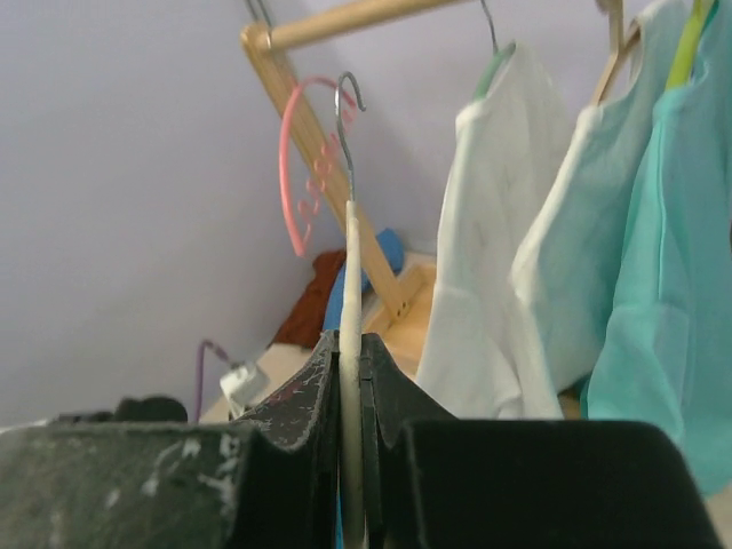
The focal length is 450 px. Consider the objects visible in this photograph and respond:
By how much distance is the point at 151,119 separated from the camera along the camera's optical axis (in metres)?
0.800

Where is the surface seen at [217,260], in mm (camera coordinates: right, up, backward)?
(-310, 38, -938)

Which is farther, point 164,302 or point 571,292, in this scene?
point 164,302

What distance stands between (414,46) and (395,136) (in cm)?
20.1

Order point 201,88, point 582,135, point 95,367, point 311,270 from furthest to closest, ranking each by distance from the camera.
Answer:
point 311,270 > point 201,88 > point 95,367 > point 582,135

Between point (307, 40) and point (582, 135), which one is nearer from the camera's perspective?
point (582, 135)

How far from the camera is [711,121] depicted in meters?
0.309

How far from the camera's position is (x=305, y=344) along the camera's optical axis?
93.7 centimetres

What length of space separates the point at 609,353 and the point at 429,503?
0.342m

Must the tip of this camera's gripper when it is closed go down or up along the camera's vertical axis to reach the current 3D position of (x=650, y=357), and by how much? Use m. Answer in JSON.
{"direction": "down", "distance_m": 0.027}

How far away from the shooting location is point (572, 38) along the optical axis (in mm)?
624

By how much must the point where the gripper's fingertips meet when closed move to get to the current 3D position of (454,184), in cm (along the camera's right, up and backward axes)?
(7.2, 9.2, -19.6)

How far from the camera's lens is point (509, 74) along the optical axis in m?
0.417

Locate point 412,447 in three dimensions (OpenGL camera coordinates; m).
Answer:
(0.004, -0.013, -0.036)

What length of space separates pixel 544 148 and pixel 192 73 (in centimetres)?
68.5

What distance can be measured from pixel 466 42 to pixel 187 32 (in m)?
0.512

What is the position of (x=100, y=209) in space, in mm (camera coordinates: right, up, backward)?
(-455, 117, -760)

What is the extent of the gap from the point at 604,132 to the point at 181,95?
2.484ft

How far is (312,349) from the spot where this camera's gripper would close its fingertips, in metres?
0.811

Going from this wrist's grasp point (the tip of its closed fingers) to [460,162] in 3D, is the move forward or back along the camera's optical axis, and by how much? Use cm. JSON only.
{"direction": "forward", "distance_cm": 19.9}

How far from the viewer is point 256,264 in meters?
1.013

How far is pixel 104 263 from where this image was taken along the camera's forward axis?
2.552 feet

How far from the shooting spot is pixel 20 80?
0.659m

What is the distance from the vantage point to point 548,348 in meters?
0.397

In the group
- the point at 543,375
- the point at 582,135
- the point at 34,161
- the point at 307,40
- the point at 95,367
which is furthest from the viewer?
the point at 95,367

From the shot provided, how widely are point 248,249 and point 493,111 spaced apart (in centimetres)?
71.9
